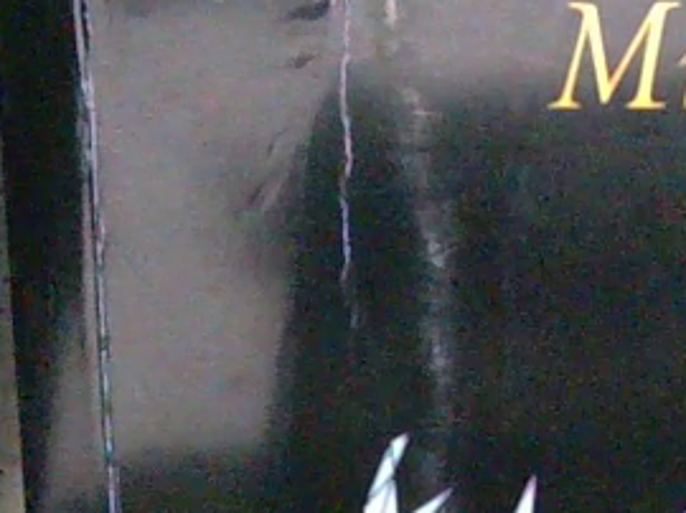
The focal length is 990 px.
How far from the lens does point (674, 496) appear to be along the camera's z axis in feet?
0.278

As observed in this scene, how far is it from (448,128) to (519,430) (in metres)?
0.027

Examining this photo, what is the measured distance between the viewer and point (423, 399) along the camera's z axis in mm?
86

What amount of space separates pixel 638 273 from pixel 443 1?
0.092 ft

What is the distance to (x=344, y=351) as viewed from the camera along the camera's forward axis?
86 mm

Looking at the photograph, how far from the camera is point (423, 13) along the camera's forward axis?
0.084 metres

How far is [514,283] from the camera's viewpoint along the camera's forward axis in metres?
0.085

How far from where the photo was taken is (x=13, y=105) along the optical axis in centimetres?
8.8

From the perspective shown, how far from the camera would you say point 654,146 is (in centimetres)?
8.3

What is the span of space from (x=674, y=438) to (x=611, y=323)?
0.012m

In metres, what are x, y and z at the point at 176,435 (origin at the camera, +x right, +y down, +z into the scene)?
(-0.015, 0.016, 0.088)

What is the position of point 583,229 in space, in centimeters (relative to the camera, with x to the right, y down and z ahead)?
(2.1, -0.2, 8.4)

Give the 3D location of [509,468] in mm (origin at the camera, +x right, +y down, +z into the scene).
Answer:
(15, 19, 86)

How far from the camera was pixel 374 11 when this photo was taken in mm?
85

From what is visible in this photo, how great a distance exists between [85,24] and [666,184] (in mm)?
50

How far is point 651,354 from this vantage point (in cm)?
8.4

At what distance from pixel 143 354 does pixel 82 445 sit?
0.010m
